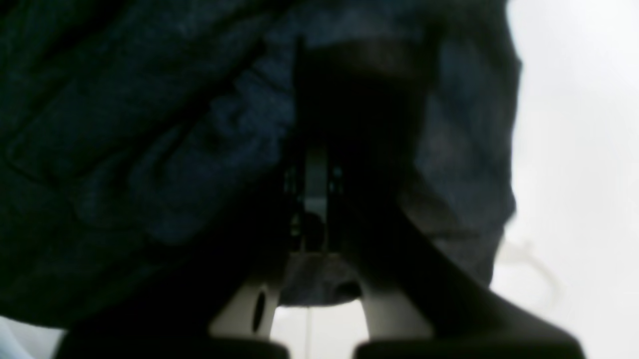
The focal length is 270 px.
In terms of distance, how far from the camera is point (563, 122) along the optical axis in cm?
10.3

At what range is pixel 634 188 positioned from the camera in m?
0.11

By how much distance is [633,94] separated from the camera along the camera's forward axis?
0.314 ft

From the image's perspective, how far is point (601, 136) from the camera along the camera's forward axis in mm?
103

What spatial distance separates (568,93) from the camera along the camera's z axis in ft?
0.33

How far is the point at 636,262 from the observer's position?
0.404 feet

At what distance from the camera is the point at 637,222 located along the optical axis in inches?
4.51

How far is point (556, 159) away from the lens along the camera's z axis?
108 mm

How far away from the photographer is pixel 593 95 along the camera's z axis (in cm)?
9.8
